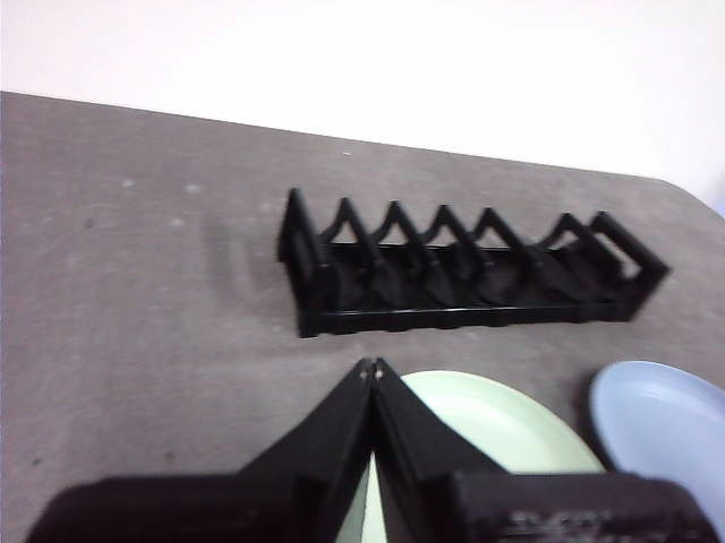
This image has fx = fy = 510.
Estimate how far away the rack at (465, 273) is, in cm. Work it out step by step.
Actual span ~ 40.7 cm
Edge pixels: (280, 262), (655, 289)
Span in pixels = sqrt((655 - 280)**2 + (289 - 262)**2) = 376 px
Depth = focal length * actual span / span in pixels = 510 * 40.7 / 376 = 55.2 cm
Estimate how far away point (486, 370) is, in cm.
46.6
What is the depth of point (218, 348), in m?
0.40
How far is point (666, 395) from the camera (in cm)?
49.7
